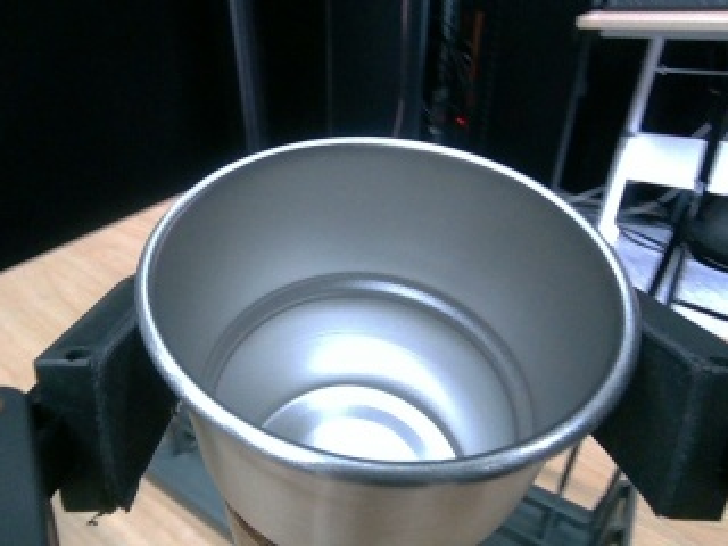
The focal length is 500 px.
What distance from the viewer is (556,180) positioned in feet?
5.29

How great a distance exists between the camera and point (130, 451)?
0.230ft

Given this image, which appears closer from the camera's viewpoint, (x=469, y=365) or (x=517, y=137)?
(x=469, y=365)

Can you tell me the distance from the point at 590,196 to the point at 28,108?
1.85 meters

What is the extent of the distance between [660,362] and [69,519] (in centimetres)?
30.3

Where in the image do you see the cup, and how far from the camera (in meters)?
(383,342), 0.129 meters

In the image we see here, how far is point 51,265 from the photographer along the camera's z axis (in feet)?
1.62

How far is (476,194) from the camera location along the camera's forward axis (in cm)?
10.1

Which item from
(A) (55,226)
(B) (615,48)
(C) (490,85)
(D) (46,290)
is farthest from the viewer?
(C) (490,85)

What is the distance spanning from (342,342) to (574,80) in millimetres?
1550

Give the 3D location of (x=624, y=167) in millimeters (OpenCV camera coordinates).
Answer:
(835, -342, 1674)

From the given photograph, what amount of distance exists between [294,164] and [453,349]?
2.27 inches

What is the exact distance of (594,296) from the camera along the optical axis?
8.4 centimetres

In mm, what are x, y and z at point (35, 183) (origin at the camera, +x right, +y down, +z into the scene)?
(-710, -195, 1002)

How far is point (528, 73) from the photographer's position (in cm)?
172.9

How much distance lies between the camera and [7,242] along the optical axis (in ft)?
3.24

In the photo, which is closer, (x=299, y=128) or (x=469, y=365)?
(x=469, y=365)

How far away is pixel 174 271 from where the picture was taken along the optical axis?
0.268 feet
